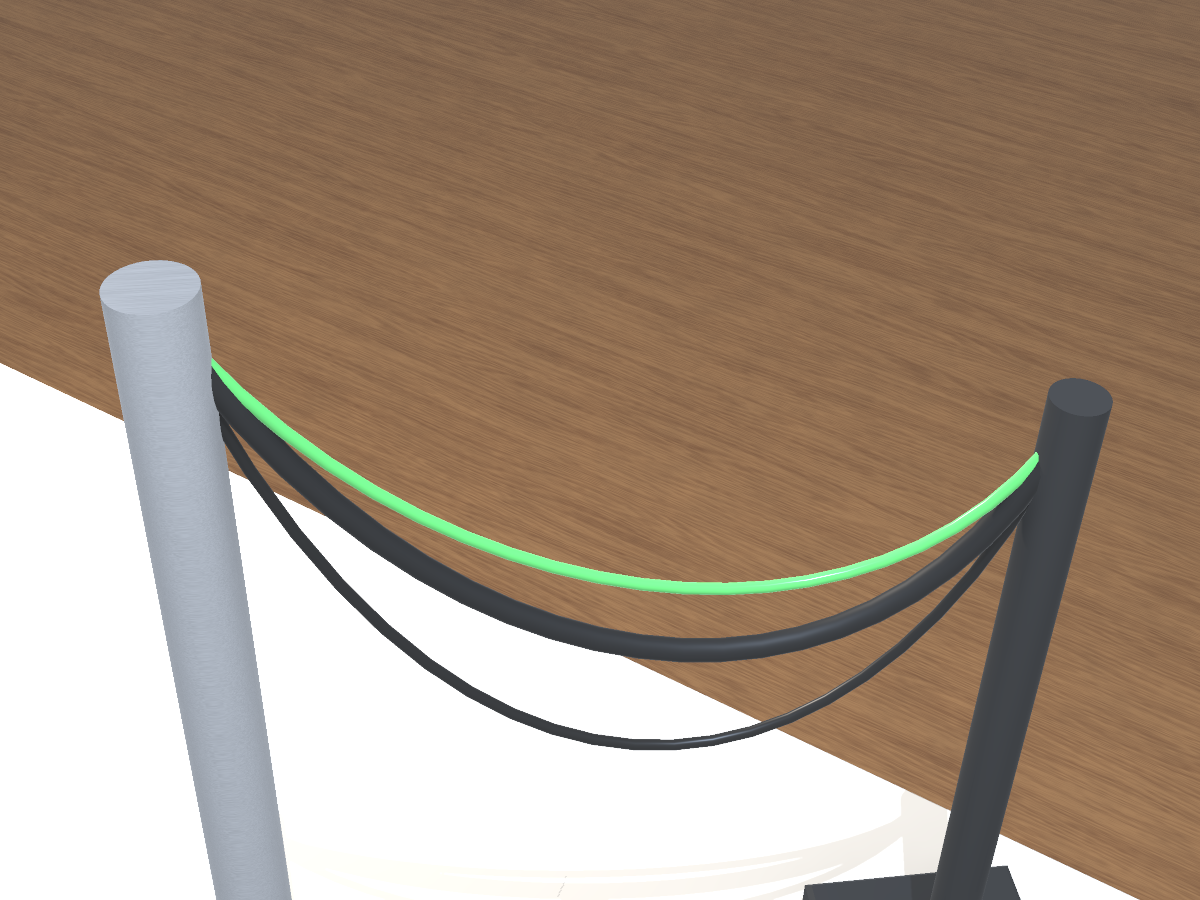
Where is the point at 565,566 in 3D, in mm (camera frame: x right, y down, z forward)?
(-10, 33, 480)

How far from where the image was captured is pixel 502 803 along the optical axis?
2.317ft

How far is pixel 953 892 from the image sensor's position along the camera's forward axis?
0.59 m

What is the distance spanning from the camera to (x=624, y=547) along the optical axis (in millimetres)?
2106

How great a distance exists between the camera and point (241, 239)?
263.4 cm

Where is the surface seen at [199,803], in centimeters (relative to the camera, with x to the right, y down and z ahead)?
(-12.0, 10.6, 51.4)

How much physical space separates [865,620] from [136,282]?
23.1cm

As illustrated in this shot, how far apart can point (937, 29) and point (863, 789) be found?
2770 mm

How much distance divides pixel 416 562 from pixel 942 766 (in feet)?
4.83

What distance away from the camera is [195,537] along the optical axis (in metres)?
0.44

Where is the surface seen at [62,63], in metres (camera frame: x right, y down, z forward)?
(-0.963, -0.692, 3.078)

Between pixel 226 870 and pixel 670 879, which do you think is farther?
pixel 670 879

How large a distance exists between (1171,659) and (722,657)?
1606 millimetres

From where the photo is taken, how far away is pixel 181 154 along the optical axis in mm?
2833

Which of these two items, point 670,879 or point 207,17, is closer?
point 670,879

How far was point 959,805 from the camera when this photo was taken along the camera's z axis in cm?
56.9

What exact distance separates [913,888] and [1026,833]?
118.5 cm

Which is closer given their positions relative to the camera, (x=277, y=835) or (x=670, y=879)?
(x=277, y=835)

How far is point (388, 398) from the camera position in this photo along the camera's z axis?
2.33 metres

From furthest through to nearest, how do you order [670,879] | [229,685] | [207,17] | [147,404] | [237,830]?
[207,17] > [670,879] > [237,830] > [229,685] > [147,404]

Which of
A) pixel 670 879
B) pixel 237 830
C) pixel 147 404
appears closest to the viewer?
pixel 147 404

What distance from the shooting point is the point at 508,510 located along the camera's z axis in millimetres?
2155

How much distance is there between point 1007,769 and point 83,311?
2.13 metres
